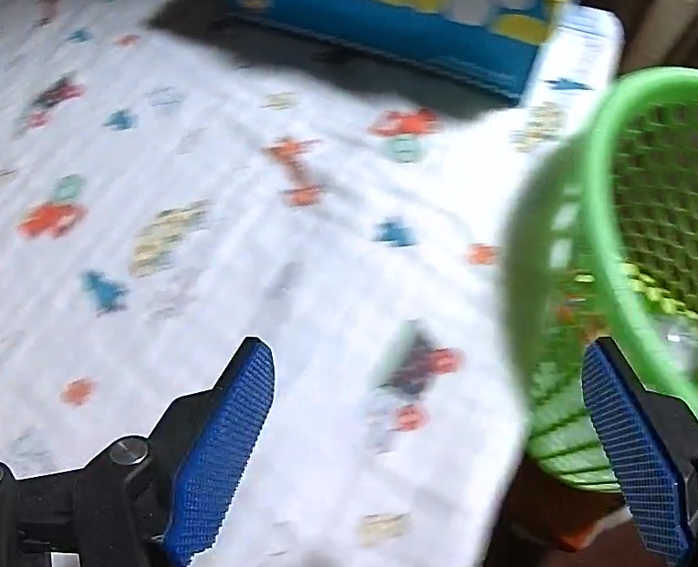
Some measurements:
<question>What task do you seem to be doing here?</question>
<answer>Unclear; perhaps moving or reaching for something</answer>
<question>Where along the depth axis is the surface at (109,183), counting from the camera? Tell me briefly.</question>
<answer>That's 274 mm.</answer>
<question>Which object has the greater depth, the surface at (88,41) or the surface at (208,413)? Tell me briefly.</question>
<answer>That's the surface at (88,41).</answer>
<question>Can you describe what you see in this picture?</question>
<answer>Two blue-padded gripper fingers are open over a white cloth with colorful printed figures, with a green mesh basket on the right and part of a blue object at the top.</answer>
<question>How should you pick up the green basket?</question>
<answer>Grip it by its rim and lift gently, keeping it upright so nothing inside spills.</answer>
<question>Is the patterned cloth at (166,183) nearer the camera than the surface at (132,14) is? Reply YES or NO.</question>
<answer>YES</answer>
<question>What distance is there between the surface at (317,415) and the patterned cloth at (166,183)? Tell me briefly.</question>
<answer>148 mm</answer>
